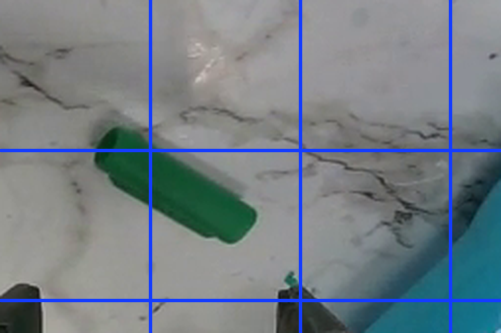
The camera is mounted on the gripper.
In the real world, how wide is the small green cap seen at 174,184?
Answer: Around 1.3 centimeters, I'd say.
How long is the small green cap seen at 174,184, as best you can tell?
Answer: Estimated 4.3 centimeters.
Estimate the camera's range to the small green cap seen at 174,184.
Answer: The depth is 18.4 centimeters.
